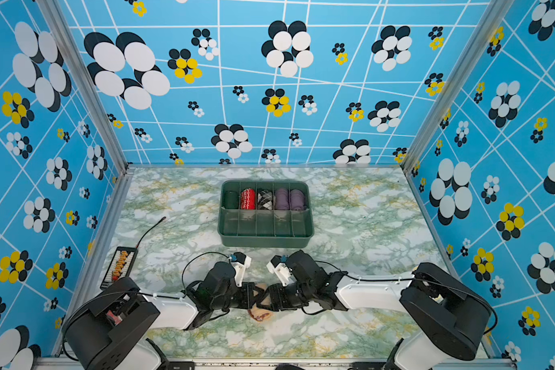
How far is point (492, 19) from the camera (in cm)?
80.1
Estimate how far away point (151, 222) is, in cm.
105.4
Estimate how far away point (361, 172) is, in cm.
120.5
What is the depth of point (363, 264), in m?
0.949
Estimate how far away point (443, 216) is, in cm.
104.6
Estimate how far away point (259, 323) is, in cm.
83.6
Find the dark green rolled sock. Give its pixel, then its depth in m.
(231, 198), 1.050 m
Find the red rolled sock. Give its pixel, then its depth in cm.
(248, 196), 104.9 cm
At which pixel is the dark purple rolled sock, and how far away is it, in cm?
(297, 196), 104.6 cm
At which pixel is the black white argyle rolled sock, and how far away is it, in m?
(264, 197), 1.044 m
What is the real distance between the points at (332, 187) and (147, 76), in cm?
76.8
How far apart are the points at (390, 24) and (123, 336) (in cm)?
100.6
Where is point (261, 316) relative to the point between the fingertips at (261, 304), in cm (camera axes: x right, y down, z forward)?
-0.4, 2.2, -2.7
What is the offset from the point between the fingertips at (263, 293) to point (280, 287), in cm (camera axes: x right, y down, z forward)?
4.3, -4.1, -7.7
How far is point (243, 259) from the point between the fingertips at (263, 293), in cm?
12.3
